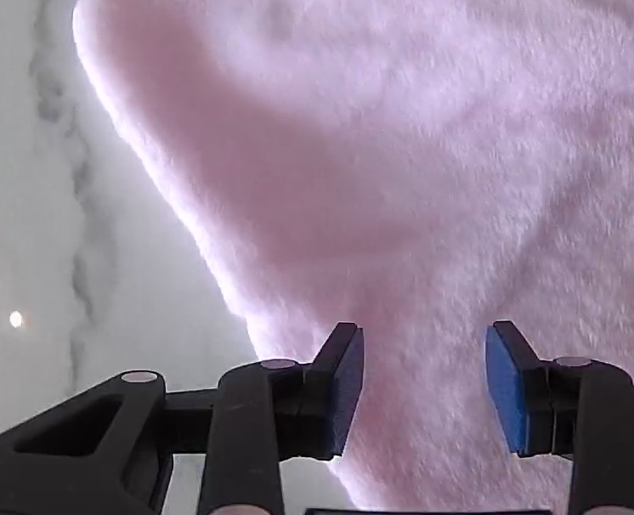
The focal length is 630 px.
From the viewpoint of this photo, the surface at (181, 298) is 23.7 cm away.
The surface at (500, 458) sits 19.6 cm from the camera.
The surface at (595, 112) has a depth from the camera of 22.1 cm.
